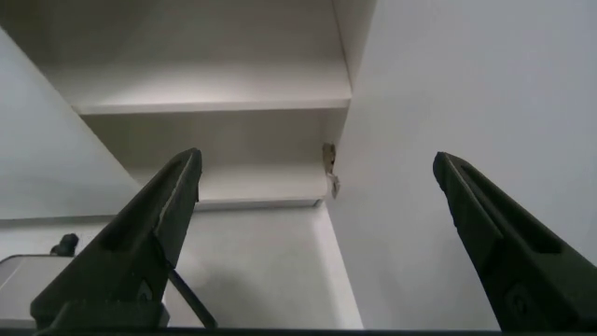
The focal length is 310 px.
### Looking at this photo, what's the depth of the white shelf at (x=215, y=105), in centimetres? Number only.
42

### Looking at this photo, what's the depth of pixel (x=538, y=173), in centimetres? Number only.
17

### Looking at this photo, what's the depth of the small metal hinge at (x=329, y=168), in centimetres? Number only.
59

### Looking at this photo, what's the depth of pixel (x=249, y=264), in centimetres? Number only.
68

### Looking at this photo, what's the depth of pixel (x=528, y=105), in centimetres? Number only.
17

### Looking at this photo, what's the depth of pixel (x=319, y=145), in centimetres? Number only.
70

